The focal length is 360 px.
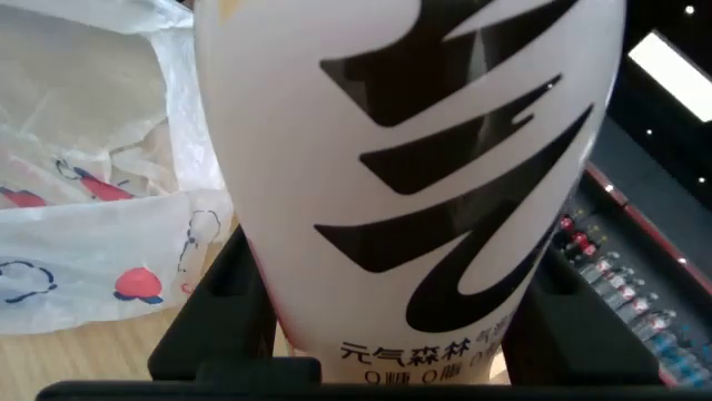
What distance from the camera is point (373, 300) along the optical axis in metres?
0.065

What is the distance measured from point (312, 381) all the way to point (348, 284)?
0.055 feet

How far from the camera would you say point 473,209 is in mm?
56

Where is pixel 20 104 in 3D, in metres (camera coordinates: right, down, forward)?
(-0.283, -0.081, 0.309)

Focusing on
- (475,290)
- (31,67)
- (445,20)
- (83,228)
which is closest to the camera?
(445,20)

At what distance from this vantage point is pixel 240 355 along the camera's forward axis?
0.223 feet

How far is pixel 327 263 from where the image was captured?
62 millimetres

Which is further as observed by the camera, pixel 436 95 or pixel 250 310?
pixel 250 310

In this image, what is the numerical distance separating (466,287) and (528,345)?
0.091ft

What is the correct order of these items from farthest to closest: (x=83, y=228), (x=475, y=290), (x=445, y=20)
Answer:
(x=83, y=228), (x=475, y=290), (x=445, y=20)

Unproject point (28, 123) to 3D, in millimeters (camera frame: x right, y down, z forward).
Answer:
(-272, -64, 304)

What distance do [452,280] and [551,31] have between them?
0.040 meters

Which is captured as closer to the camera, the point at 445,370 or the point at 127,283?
the point at 445,370

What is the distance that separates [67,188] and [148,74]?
0.161 metres

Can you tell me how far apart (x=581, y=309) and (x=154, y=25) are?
0.407 metres

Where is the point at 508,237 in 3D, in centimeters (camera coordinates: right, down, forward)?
(2.6, 0.6, 6.1)

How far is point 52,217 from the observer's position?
0.225 metres

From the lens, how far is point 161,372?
0.064 meters

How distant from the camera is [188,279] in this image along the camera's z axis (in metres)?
0.282

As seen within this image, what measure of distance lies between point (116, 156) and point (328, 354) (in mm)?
366

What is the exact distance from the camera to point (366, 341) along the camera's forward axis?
72 mm

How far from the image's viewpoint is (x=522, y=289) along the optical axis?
0.240ft
